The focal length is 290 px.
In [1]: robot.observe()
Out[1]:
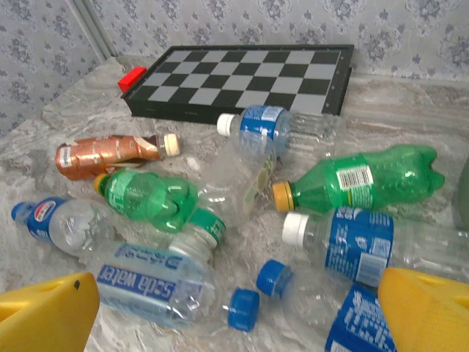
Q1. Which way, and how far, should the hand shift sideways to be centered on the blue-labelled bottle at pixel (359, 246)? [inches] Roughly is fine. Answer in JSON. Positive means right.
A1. {"right_in": 4}

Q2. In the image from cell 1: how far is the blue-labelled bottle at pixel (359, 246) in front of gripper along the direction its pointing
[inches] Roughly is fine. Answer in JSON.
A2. {"answer_in": 4}

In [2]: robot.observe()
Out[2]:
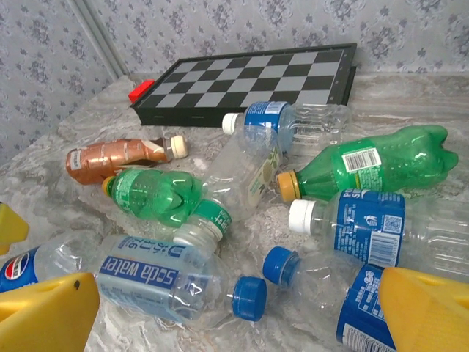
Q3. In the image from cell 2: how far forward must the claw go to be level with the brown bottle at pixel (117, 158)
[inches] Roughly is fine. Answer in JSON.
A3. {"answer_in": 12}

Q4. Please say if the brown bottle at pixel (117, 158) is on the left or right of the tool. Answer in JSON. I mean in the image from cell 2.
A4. {"answer": "left"}

